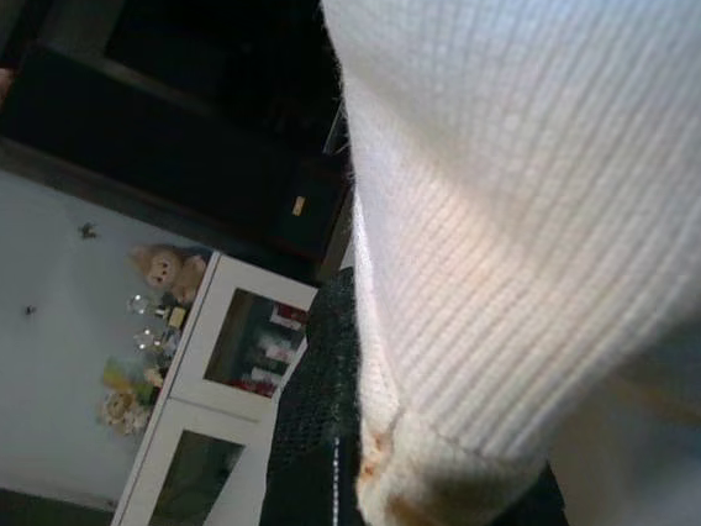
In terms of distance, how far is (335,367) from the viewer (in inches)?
2.56

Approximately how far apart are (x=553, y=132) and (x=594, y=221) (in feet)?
0.04

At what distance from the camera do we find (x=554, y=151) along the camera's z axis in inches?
2.33

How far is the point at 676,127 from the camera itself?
0.06 m

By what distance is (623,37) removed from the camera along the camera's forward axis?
5.9 cm

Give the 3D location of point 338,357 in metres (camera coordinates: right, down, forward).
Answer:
(-0.002, 0.012, 0.066)

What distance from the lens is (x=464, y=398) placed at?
0.06m

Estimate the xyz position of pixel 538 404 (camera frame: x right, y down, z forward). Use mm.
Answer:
(21, 16, 57)

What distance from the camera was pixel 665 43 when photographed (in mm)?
59

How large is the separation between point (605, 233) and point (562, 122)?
0.01 m

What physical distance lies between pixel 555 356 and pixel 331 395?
0.03m

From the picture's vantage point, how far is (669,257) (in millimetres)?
55

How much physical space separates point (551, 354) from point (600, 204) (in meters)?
0.02

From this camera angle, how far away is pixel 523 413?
0.187ft

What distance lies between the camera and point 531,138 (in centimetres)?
6.0

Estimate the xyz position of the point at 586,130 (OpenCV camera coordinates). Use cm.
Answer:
(2.7, -1.5, 5.8)
